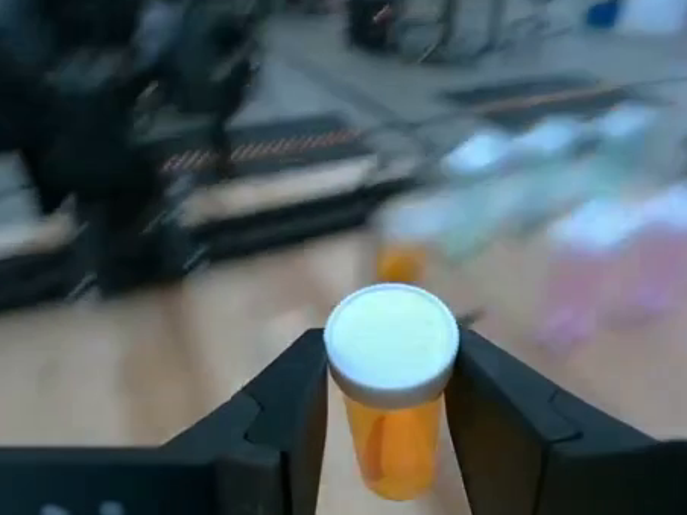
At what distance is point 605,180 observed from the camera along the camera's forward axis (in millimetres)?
323

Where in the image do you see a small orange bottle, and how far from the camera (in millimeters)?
(392, 386), 85 millimeters

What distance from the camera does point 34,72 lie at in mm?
253

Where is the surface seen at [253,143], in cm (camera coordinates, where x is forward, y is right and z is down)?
(285.6, -52.7, -66.1)

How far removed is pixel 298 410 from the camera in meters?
0.068

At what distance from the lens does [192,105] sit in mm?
280

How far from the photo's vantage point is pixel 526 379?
0.258 ft

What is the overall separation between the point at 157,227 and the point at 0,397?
0.197 m

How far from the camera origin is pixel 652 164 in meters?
2.661

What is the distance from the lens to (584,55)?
440.1 centimetres

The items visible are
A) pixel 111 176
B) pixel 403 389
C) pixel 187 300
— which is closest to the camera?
pixel 403 389

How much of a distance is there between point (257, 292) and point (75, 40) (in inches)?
11.07

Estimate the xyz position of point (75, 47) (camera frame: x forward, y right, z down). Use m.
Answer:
(0.264, -0.146, -0.114)

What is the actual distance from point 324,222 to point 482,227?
1.011 feet

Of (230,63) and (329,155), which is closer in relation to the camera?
(230,63)

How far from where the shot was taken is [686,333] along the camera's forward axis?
0.786 ft

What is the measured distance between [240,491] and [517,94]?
394.7cm

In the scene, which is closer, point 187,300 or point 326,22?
point 187,300
